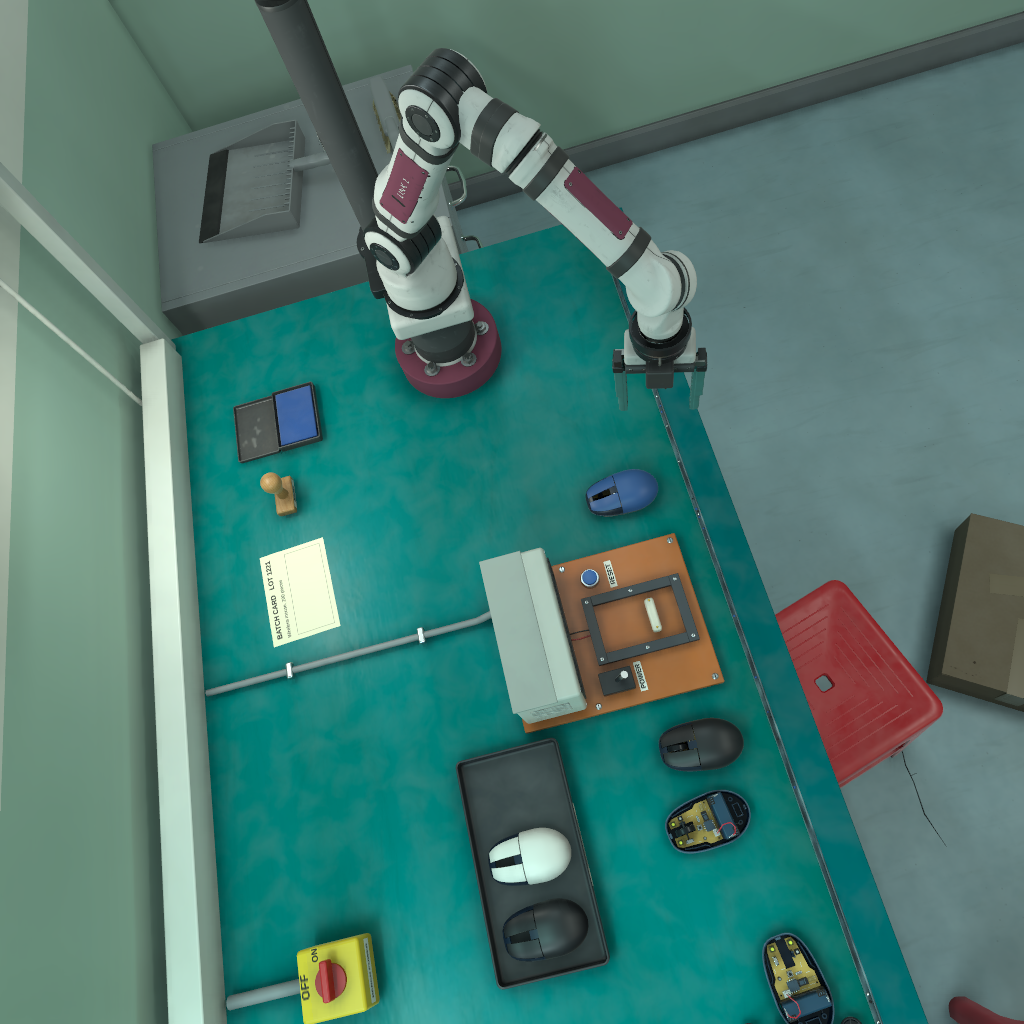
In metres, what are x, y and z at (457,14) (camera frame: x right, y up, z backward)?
(-0.133, 1.215, -1.952)

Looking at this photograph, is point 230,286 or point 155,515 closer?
point 155,515

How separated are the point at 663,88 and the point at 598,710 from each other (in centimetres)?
193.2

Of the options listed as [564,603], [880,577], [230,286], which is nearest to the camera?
[564,603]

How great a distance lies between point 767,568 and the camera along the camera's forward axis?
1926 millimetres

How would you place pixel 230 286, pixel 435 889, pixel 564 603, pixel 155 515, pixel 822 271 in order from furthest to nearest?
pixel 822 271 → pixel 230 286 → pixel 155 515 → pixel 564 603 → pixel 435 889

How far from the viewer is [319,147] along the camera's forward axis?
168.2cm

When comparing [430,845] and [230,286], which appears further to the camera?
[230,286]

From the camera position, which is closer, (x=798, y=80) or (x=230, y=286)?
(x=230, y=286)

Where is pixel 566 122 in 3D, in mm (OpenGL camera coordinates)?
(157, 1126, -2310)

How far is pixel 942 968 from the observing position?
5.163 ft

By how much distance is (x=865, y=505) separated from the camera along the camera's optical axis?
6.384 ft

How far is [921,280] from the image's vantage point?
2153mm

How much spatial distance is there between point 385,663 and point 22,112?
1.05 metres

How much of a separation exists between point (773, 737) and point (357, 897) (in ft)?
1.90

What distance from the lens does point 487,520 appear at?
121.2 centimetres

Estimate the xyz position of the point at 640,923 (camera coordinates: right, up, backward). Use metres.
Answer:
(0.157, -0.503, -0.978)

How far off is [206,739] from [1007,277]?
7.263 feet

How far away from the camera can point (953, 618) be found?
5.615 feet

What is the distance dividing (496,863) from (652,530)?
50.0 centimetres

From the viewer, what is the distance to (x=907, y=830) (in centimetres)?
167.2

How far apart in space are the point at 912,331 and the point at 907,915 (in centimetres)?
140.1

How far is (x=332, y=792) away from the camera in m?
1.10
